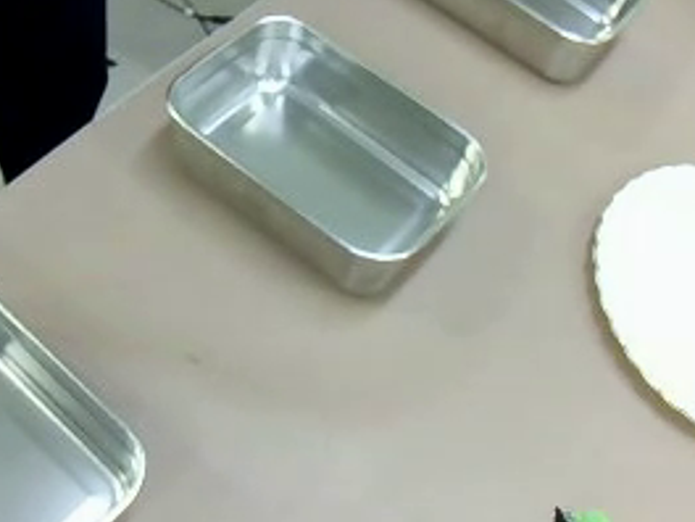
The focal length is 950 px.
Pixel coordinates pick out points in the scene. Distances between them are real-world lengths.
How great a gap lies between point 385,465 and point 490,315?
127mm

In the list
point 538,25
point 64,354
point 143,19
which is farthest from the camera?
point 143,19

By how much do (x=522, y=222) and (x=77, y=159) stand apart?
29.8 centimetres

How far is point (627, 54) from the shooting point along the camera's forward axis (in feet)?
2.529

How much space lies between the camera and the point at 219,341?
54.5cm

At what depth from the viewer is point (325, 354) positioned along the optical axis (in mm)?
555

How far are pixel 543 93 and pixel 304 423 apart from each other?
1.113ft

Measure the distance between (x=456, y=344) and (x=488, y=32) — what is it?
27.5 centimetres

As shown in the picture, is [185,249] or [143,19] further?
[143,19]

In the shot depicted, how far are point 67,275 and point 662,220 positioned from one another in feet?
1.339

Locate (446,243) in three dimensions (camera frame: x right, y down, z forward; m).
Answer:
(0.065, -0.011, 0.621)

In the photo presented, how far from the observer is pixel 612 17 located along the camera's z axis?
0.751 metres

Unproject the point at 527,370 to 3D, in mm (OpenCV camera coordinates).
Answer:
(112, 66, 580)

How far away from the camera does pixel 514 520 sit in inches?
20.62

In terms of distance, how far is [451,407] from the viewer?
55.5 centimetres

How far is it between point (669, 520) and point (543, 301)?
0.160m

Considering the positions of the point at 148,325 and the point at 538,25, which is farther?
the point at 538,25

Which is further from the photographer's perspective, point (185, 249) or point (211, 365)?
point (185, 249)

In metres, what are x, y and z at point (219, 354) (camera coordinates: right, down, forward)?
(-0.072, 0.053, 0.540)

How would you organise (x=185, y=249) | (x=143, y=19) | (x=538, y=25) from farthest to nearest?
(x=143, y=19)
(x=538, y=25)
(x=185, y=249)

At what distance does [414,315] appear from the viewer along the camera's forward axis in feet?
1.916

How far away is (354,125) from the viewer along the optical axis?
25.08 inches

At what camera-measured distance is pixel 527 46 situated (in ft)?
2.333
